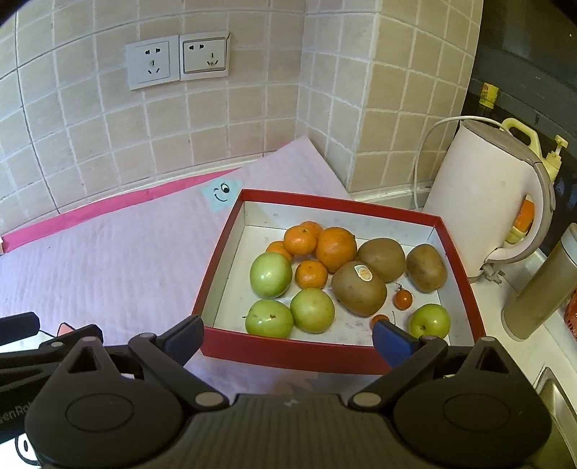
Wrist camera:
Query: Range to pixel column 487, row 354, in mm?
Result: 70 mm
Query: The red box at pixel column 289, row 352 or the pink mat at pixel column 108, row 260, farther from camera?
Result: the pink mat
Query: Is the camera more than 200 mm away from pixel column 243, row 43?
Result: yes
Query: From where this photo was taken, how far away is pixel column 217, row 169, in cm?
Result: 51 cm
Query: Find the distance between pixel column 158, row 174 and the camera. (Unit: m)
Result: 0.46 m
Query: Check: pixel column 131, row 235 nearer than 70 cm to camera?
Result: yes
